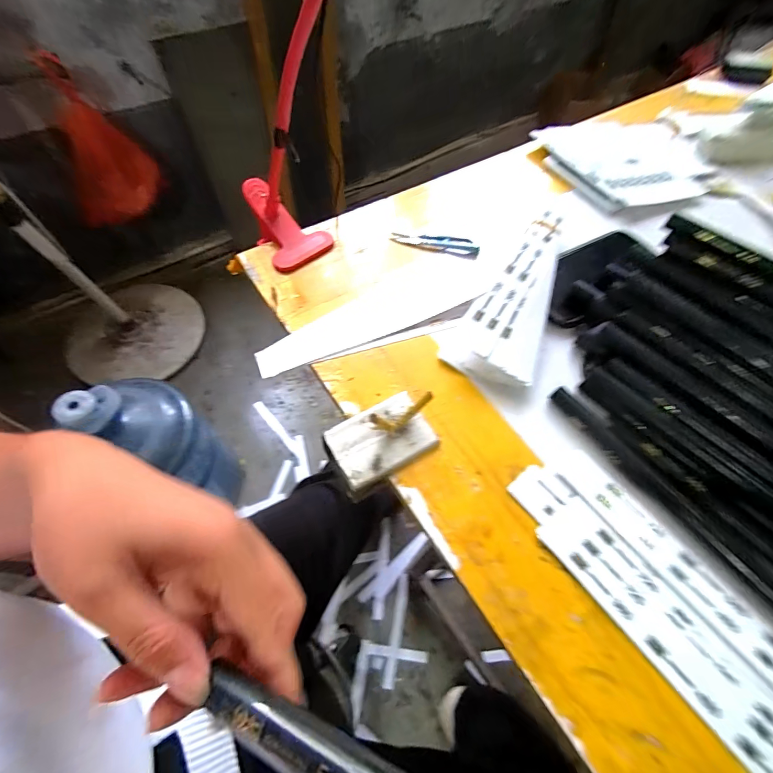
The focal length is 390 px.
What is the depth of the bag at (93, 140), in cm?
105.3
